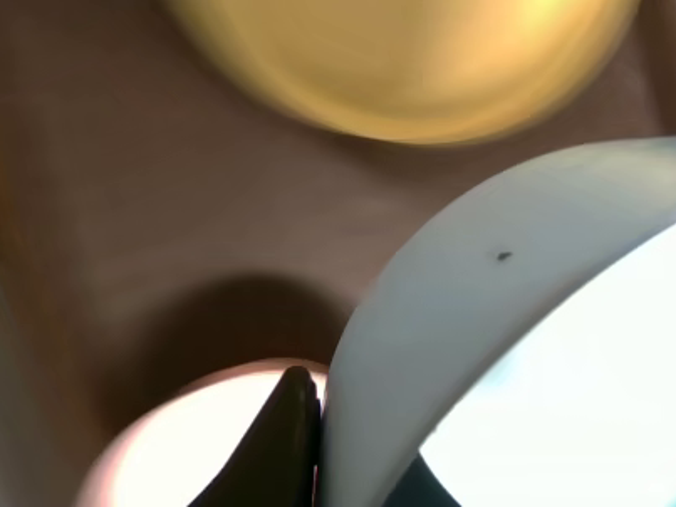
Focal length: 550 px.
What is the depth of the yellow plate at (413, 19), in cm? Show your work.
Physical size ~ 19.2 cm
Edges: (185, 23), (628, 23)
Size in pixels = 628 - 185 = 443 px
Distance = focal length * physical size / size in pixels = 550 * 19.2 / 443 = 23.8 cm
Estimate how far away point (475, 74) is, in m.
0.233
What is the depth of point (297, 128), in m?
0.233
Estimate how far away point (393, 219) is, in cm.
24.0
